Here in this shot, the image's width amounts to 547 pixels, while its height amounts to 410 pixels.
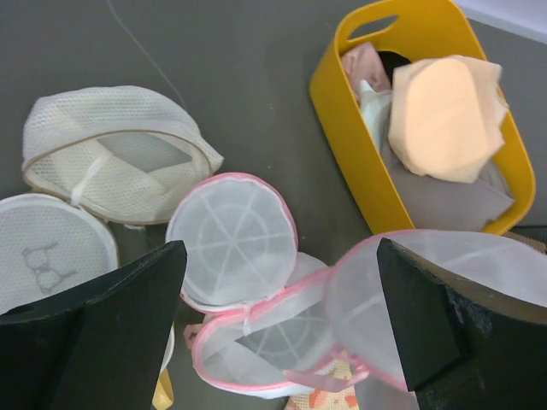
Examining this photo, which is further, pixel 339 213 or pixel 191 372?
pixel 339 213

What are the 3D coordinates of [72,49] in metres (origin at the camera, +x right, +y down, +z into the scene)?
(-0.249, -0.189, 0.399)

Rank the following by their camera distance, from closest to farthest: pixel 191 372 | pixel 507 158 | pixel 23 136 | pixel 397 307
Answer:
pixel 397 307, pixel 23 136, pixel 191 372, pixel 507 158

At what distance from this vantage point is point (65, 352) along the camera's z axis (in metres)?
0.07

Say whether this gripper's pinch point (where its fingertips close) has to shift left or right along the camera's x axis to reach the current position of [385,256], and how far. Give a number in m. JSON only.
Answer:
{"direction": "right", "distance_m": 0.044}

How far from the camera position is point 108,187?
1.207 feet

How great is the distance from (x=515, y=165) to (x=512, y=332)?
0.47 m

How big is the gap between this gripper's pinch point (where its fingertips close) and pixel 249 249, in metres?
0.27

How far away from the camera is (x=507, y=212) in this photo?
0.43 metres

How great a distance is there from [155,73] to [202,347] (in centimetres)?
33.8

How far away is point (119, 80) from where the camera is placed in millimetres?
410

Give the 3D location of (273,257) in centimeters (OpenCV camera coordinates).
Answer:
(-0.5, 6.5, 41.7)

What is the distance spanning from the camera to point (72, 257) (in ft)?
1.21

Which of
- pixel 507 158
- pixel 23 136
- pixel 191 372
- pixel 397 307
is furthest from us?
pixel 507 158

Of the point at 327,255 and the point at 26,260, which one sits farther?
the point at 327,255

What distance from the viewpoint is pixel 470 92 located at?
397mm

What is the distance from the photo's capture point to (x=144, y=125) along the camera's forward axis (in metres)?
0.34

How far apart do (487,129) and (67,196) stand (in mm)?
507

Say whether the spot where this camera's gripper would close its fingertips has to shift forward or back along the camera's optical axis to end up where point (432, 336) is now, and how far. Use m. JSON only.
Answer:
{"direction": "back", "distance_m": 0.054}

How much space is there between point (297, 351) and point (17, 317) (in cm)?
39.5

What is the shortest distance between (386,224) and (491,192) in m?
0.14

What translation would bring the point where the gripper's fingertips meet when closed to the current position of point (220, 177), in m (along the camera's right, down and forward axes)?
(-0.067, -0.051, 0.230)

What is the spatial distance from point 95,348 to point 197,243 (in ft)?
1.00

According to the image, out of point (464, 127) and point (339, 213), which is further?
point (339, 213)

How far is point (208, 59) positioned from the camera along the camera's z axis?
445 millimetres

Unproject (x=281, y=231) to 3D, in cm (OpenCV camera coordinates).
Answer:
(0.5, 3.2, 41.9)

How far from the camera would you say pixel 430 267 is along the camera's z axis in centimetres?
10.6
